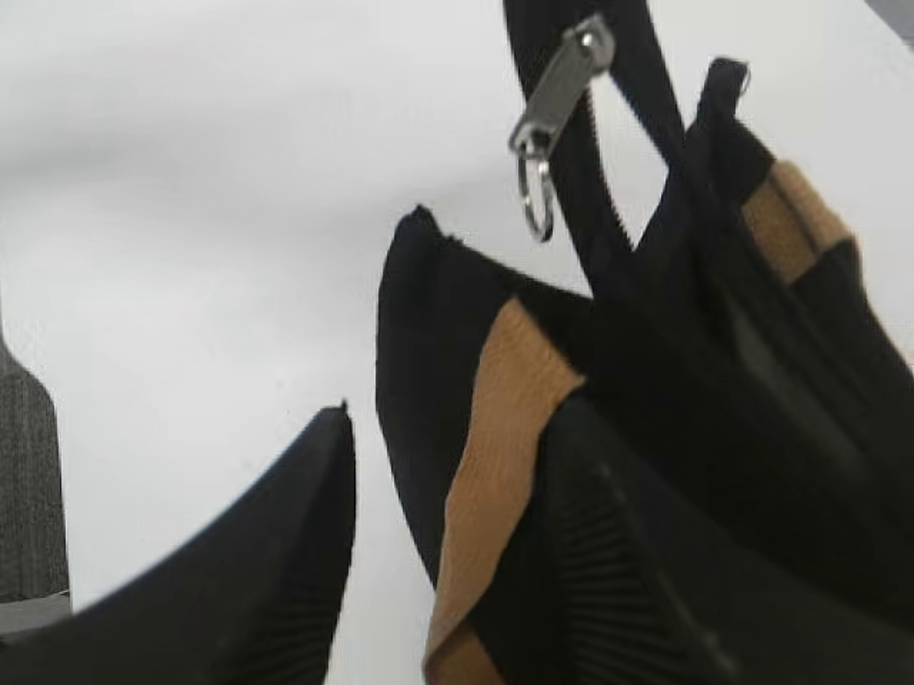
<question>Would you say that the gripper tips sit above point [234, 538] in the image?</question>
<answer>Yes</answer>
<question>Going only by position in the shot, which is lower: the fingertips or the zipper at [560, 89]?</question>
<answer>The fingertips</answer>
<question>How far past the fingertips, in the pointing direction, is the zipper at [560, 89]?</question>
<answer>5.1 cm</answer>
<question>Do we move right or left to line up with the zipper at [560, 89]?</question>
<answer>Right</answer>
